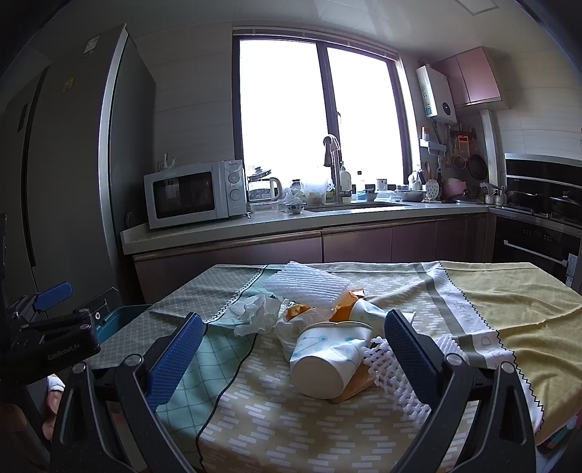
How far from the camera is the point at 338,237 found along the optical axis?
2.801 ft

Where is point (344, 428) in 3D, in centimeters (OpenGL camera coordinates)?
(4.5, -15.3, -14.5)

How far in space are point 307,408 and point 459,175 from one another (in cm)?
226.1

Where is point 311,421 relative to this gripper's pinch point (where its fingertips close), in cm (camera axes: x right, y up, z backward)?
(1.6, -11.4, -2.7)

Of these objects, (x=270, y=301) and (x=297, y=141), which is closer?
(x=270, y=301)

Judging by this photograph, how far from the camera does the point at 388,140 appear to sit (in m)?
1.588

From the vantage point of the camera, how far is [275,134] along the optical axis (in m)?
1.343

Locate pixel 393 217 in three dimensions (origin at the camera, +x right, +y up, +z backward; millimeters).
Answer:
(447, 155, -909)

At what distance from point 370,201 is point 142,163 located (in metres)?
1.400

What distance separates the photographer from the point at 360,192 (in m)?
1.406

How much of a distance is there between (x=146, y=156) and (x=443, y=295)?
1.343 meters

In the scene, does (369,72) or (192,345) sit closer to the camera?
(192,345)

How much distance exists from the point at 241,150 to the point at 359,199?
831mm

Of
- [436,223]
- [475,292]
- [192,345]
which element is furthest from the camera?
[436,223]

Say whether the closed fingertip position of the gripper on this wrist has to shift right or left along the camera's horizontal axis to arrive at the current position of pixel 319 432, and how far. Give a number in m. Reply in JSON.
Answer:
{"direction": "right", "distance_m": 0.023}

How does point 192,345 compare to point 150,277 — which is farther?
point 150,277

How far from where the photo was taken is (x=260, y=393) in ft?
0.635

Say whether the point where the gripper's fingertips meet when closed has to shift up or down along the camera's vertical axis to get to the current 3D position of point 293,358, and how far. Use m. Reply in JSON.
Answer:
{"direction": "down", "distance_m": 0.067}

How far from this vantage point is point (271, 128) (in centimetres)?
132.8

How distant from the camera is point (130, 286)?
2.193 feet

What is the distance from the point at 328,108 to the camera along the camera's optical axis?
4.495 ft

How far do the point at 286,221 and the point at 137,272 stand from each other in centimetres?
59.3

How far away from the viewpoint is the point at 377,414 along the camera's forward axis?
0.153 metres

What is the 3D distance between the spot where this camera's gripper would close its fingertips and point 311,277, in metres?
0.202

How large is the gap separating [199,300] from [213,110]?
1.199 metres

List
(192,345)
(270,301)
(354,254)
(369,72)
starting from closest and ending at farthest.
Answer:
1. (192,345)
2. (270,301)
3. (354,254)
4. (369,72)

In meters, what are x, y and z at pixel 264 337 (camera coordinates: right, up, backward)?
(-0.036, -0.112, -0.276)
